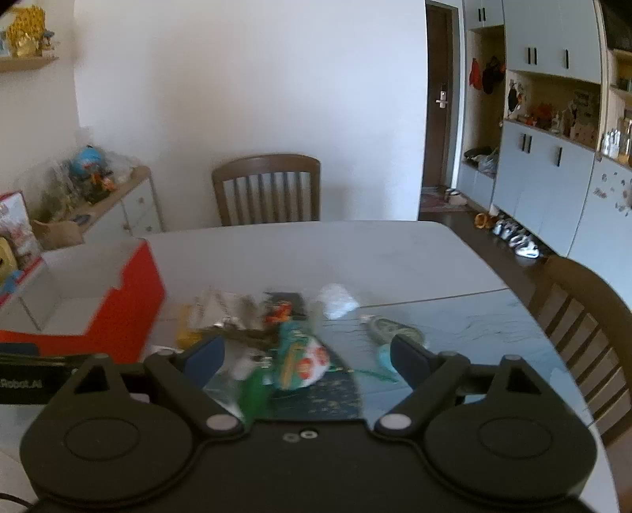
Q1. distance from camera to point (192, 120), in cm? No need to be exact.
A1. 106 cm

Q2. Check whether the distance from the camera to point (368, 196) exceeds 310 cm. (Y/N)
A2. N

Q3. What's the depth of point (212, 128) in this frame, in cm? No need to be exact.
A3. 109 cm

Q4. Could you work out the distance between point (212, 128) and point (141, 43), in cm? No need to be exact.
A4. 55 cm

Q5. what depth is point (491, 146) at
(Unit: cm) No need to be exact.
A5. 245 cm

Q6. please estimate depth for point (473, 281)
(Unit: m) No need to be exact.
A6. 0.46 m

